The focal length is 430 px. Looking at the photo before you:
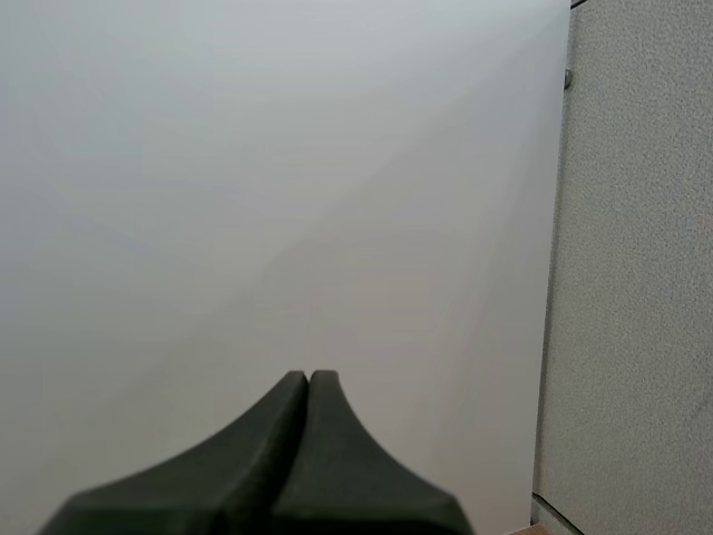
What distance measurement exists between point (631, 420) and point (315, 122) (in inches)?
16.56

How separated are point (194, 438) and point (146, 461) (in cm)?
4.7

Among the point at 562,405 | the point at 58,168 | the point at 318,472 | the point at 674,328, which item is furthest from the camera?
the point at 562,405

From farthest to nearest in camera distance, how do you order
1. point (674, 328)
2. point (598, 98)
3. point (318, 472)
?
point (598, 98) > point (674, 328) > point (318, 472)

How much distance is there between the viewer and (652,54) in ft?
1.229

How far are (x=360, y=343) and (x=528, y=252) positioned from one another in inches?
8.65

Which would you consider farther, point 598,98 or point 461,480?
point 461,480

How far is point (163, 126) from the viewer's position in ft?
1.143

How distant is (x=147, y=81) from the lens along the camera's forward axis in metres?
0.339

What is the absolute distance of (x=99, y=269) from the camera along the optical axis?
1.161ft

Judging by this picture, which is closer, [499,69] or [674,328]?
[674,328]

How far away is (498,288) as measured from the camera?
0.487m

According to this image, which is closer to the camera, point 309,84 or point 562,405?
point 309,84

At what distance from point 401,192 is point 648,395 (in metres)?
0.304

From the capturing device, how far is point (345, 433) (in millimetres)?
79

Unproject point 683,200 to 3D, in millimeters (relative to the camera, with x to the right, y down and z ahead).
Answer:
(273, -60, 359)

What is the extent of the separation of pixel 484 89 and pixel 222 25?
0.830ft

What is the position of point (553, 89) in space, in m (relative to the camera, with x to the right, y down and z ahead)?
(0.209, -0.196, 0.461)

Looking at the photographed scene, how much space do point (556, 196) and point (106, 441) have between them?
0.525 meters

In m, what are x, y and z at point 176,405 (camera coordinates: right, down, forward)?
(-0.169, 0.123, 0.398)

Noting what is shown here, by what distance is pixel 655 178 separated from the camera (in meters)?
0.381

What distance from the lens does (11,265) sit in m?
0.334

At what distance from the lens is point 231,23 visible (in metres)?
0.350
